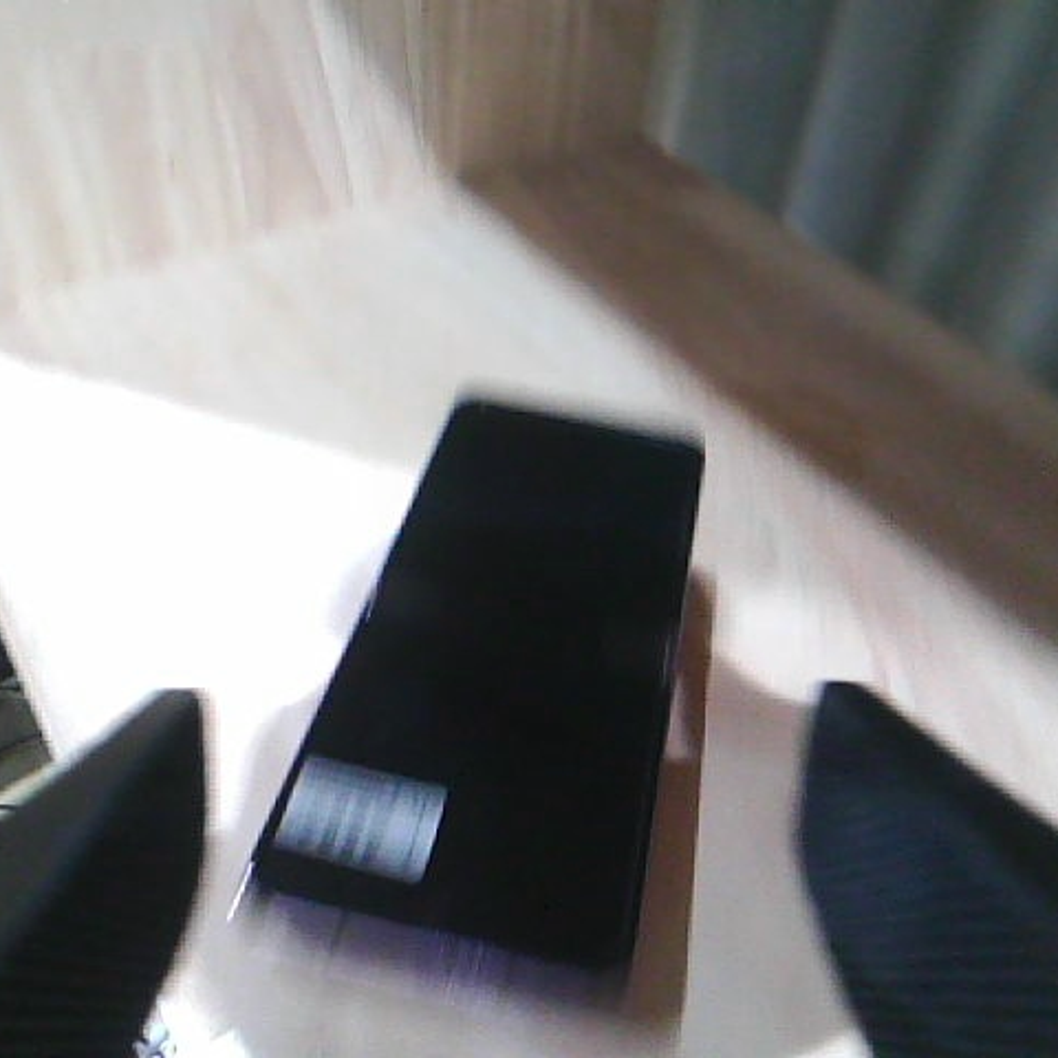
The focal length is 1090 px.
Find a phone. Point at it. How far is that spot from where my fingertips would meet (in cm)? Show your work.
Where the fingertips would meet: pixel (508, 770), depth ≈ 12.0 cm
Phone: pixel (499, 671), depth ≈ 25.4 cm
Ahead = object depth - fingertip depth = 25.4 - 12.0 = 13.4 cm
Right of the fingertips ≈ -0.2 cm
Down from the fingertips ≈ 1.0 cm
Total distance = sqrt(ahead^2 + right^2 + down^2) = sqrt(13.4^2 + (-0.2)^2 + 1.0^2) = 13.4 cm
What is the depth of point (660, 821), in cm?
23.9
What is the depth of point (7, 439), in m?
0.316
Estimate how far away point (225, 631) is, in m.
0.270
